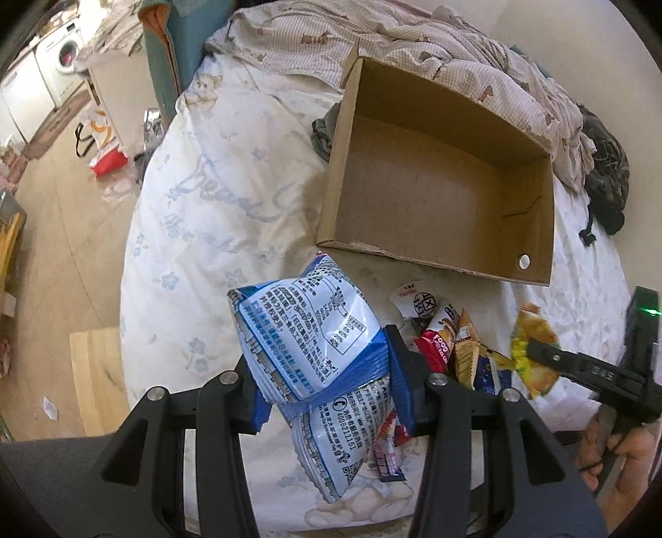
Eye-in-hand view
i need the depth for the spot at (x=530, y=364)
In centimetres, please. 17.9 cm
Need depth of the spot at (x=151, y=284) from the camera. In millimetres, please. 218 mm
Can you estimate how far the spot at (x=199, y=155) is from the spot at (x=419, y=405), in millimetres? 353 mm
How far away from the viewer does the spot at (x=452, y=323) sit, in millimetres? 245 mm
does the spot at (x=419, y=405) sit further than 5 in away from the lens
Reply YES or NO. NO
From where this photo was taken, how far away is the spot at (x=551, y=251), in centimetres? 23.1 cm
